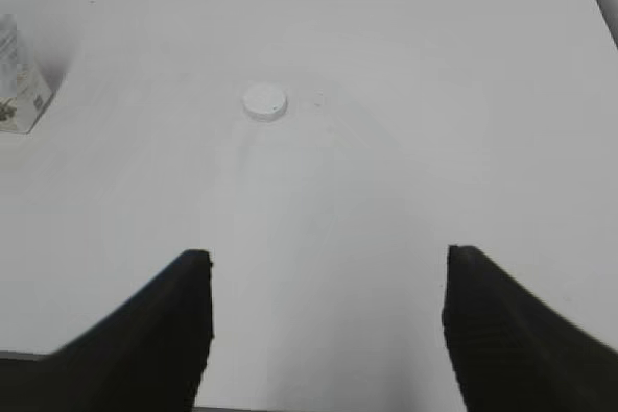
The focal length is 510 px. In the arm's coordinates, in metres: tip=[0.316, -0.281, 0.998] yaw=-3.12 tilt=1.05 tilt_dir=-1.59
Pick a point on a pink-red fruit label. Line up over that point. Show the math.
Pink-red fruit label: pixel (19, 88)
Where the gripper would land: below the image
Gap right in the image ≈ -0.232 m
Gap up in the image ≈ 0.258 m
Image right, in the arm's axes = (cos(yaw), sin(yaw)) = (cos(-3.12), sin(-3.12)) = (-1.000, -0.022)
Image up, in the arm's axes = (-sin(yaw), cos(yaw)) = (0.022, -1.000)
Move = gap right × image right + gap up × image up = -0.232 × (-1.000, -0.022) + 0.258 × (0.022, -1.000) = (0.238, -0.253) m
Goal = tip + move = (0.316, -0.281) + (0.238, -0.253) = (0.554, -0.534) m
Length of the move = √(0.238² + (-0.253)²) = 0.347 m
Lined up to begin with (within 0.02 m)? 0.347 ≥ 0.02, so no
